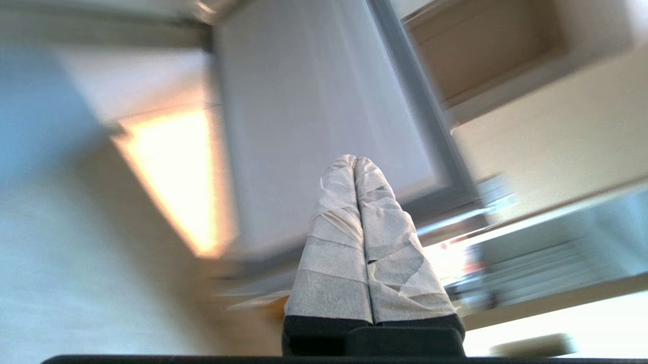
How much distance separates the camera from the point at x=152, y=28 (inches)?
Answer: 24.4 inches
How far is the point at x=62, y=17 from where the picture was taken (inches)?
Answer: 18.2 inches
